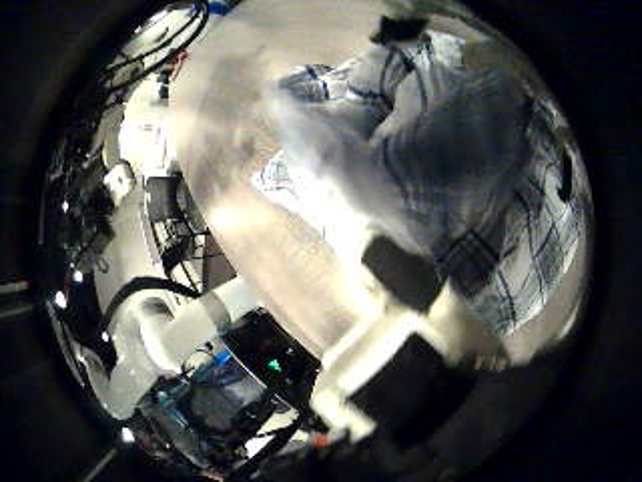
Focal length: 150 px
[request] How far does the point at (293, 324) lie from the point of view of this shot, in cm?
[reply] 23 cm.
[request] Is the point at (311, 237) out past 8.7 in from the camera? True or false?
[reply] False.
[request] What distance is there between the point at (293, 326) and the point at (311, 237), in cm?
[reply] 17 cm.
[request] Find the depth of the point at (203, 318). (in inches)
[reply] 9 in.
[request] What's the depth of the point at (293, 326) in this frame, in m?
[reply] 0.23 m.
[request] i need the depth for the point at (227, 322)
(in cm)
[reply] 28 cm.
